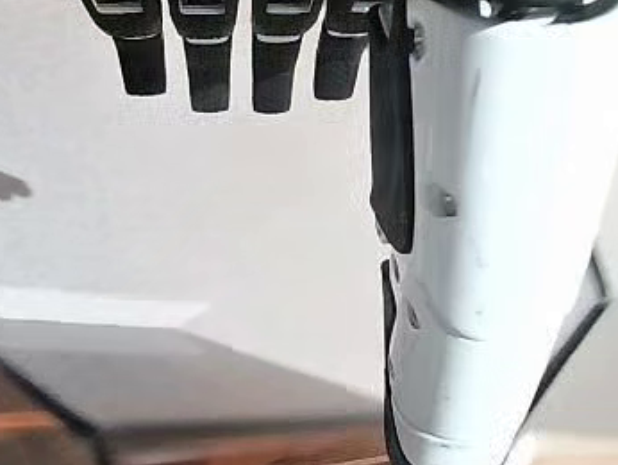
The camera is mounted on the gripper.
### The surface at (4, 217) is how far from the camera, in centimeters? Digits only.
57

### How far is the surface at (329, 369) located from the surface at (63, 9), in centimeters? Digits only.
59

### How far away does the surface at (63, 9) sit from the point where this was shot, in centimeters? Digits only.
62

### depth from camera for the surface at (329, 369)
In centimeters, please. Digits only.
86

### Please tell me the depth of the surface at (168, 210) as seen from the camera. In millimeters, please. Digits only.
704

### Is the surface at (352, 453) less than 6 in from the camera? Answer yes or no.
no

